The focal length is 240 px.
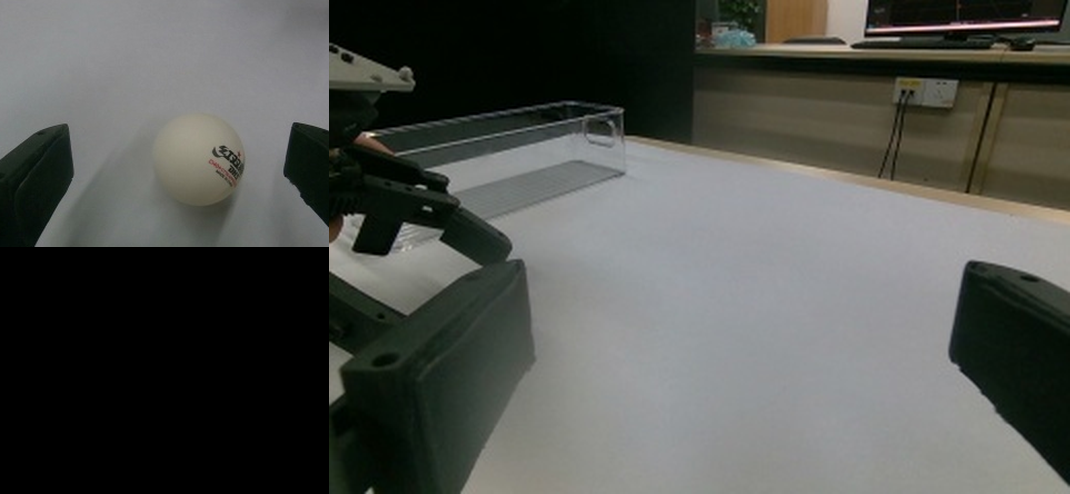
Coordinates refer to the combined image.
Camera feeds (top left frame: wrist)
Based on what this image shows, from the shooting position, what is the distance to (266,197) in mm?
126

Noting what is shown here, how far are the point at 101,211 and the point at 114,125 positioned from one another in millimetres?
49

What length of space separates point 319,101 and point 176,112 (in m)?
0.103

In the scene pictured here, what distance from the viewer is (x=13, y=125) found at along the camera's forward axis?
0.131m

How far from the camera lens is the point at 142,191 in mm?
119

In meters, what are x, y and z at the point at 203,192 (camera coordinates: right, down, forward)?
(0.015, 0.027, 0.094)

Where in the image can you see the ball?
(199, 158)

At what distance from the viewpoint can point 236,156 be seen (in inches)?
3.74

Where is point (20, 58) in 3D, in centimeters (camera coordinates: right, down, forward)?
(-9.9, -4.5, 16.0)

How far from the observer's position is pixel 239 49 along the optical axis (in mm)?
193

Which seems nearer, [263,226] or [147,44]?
[263,226]

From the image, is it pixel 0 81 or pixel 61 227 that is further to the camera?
pixel 0 81

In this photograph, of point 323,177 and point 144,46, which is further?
point 144,46

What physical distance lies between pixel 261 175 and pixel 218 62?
8.9 centimetres

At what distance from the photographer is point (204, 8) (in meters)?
0.223

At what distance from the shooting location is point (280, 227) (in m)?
0.118

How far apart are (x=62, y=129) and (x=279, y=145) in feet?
0.397

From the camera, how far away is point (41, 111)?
0.453ft
